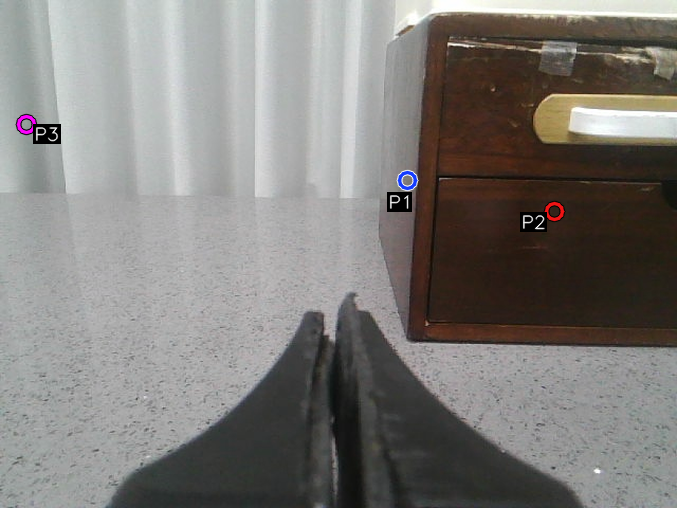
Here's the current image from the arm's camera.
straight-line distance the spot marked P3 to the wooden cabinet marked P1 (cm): 64.6
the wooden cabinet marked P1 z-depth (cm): 36.6
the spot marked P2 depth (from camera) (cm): 32.9
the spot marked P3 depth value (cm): 75.6
